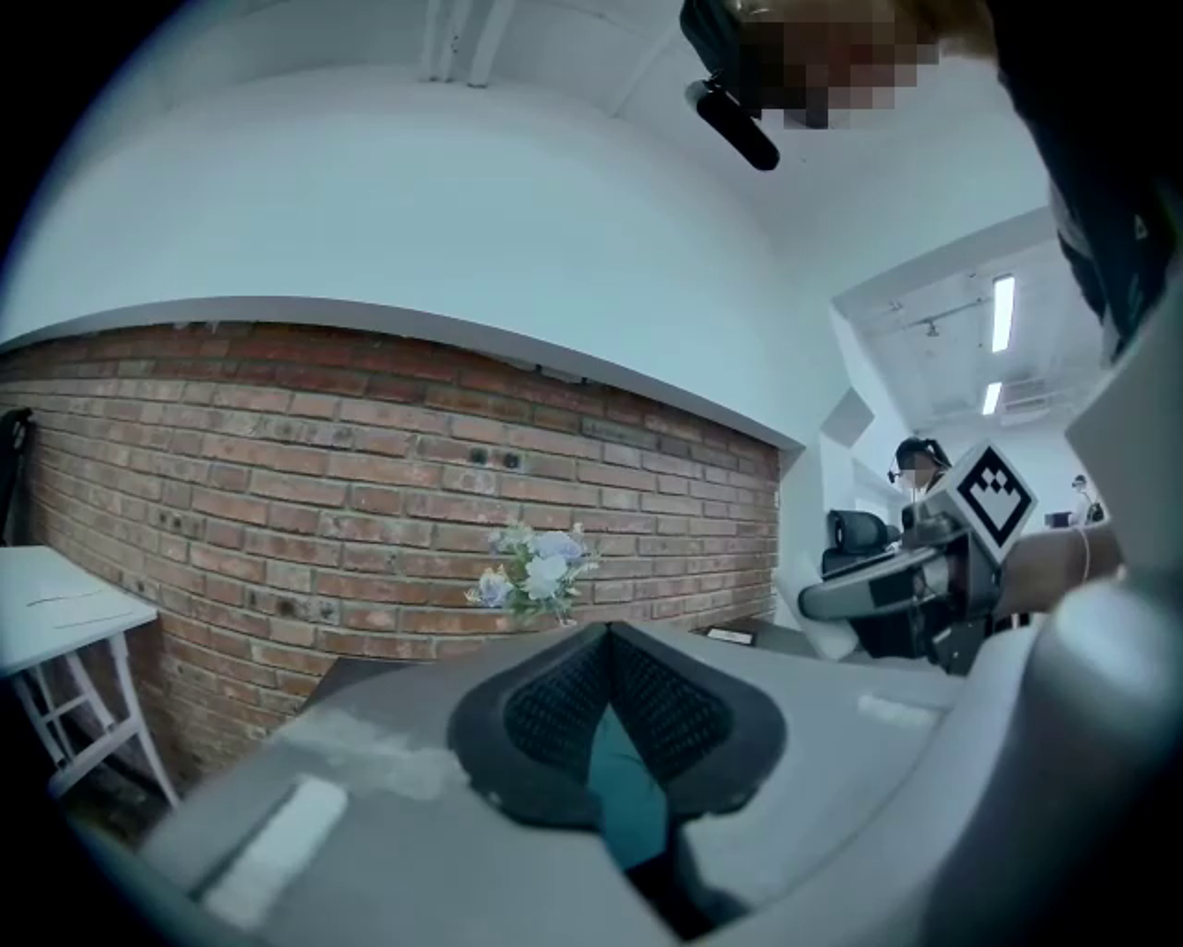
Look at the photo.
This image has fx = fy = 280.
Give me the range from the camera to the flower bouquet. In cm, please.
40.8 cm

